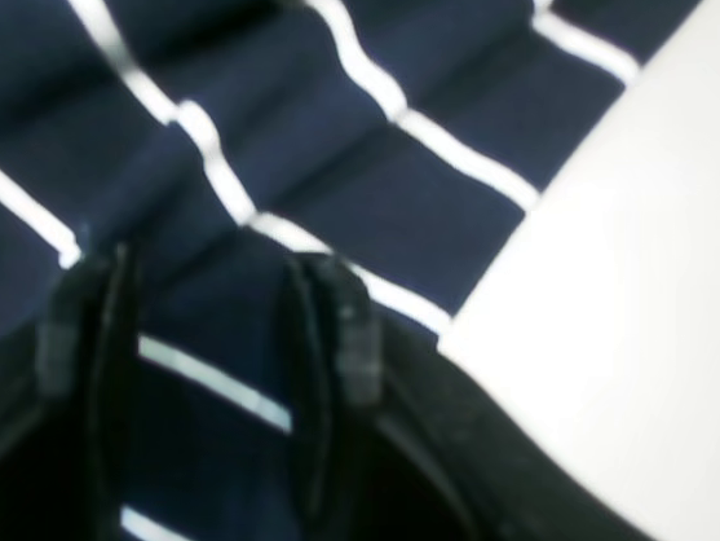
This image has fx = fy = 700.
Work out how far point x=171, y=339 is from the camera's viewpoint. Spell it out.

Eleven centimetres.

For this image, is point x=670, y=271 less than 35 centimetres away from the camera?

Yes.

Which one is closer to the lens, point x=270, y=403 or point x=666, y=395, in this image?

Point x=270, y=403.

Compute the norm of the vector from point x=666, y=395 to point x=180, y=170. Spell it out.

Ten centimetres.

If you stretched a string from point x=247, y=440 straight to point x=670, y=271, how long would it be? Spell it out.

Nine centimetres.

